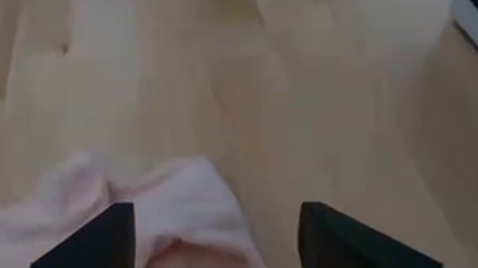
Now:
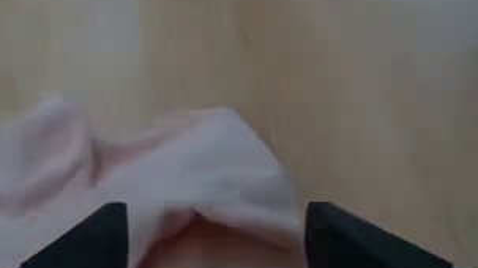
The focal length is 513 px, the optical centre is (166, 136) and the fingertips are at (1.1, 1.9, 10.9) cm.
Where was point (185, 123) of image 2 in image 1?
[173, 170]
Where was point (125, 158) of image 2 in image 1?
[132, 197]
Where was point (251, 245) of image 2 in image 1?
[214, 256]
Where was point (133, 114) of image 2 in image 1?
[137, 162]
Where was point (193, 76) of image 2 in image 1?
[180, 131]
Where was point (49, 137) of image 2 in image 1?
[79, 181]
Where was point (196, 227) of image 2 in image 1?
[177, 246]
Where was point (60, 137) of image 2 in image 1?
[86, 182]
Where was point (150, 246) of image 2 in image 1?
[148, 260]
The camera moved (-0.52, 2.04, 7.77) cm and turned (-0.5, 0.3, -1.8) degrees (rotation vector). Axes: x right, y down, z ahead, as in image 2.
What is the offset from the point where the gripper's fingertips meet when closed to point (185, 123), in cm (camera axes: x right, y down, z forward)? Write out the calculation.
Same point in image 1: (173, 170)
Lens distortion: small
Corrected for the turn = (173, 170) rotated by (0.5, -0.3, 1.8) degrees = (169, 166)
Parallax in y = 166 − 123 = 43 px
Pixels from centre = 166 − 136 = 30 px
Depth = (focal length × move down − pixels from centre × move ahead) / parallax = (513 × 2.04 − 30 × 7.77) / 43 = (1046.52 − 233.1) / 43 = 813.42 / 43 = 18.9 cm
Right of the camera = (x − centre x) × depth / focal length = (185 − 166) × 18.9 / 513 = 0.7 cm
Down from the camera = (y − centre y) × depth / focal length = (123 − 136) × 18.9 / 513 = -0.5 cm
Offset = (right, down, depth) − fingertips = (0.7, -0.5, 18.9) − (1.1, 1.9, 10.9) = (-0.4, -2.4, 8.0) cm
Between the fingers? no
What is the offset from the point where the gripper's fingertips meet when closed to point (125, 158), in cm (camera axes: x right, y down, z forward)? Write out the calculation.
Same point in image 1: (132, 197)
Lens distortion: small
Corrected for the turn = (132, 197) rotated by (0.5, -0.3, 1.8) degrees = (128, 191)
Parallax in y = 191 − 158 = 33 px
Pixels from centre = 191 − 136 = 55 px
Depth = (focal length × move down − pixels from centre × move ahead) / parallax = (513 × 2.04 − 55 × 7.77) / 33 = (1046.52 − 427.35) / 33 = 619.17 / 33 = 18.8 cm
Right of the camera = (x − centre x) × depth / focal length = (125 − 166) × 18.8 / 513 = -1.5 cm
Down from the camera = (y − centre y) × depth / focal length = (158 − 136) × 18.8 / 513 = 0.8 cm
Offset = (right, down, depth) − fingertips = (-1.5, 0.8, 18.8) − (1.1, 1.9, 10.9) = (-2.6, -1.1, 7.9) cm
Between the fingers? no
